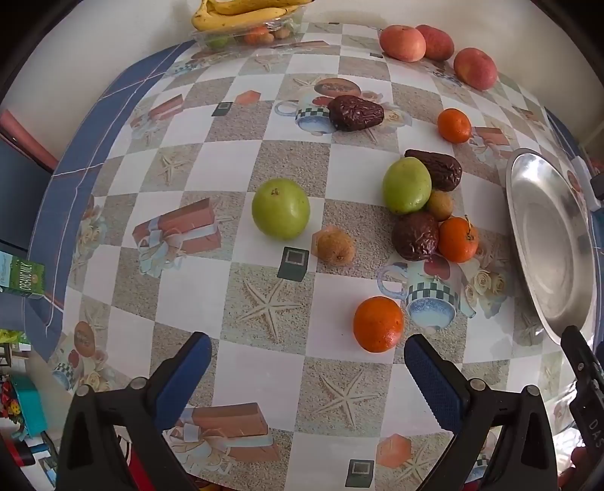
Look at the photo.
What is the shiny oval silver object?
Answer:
It is a metal tray.
Distance of the spot at (317,420) from the lens? A rough figure will do.
Answer:
6 inches
How far off is the tablecloth at (264,159) from the spot at (316,84)? A rough figure will do.
Answer:
5 inches
I need the actual distance from the spot at (156,360) to the spot at (319,433), not the on-screen one. A rough figure will do.
Answer:
6 inches
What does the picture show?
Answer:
A gripper's fingers reach over a table with a patterned cover, holding scattered fruit, a metal tray and a clear container with bananas.
Where along the depth axis is the tablecloth at (264,159), counting from the camera? A rough figure will do.
Answer:
8 inches
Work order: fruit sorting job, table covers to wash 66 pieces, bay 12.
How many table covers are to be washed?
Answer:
The work order lists 66 pieces to wash.
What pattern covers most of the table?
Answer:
Checkered, with printed pictures
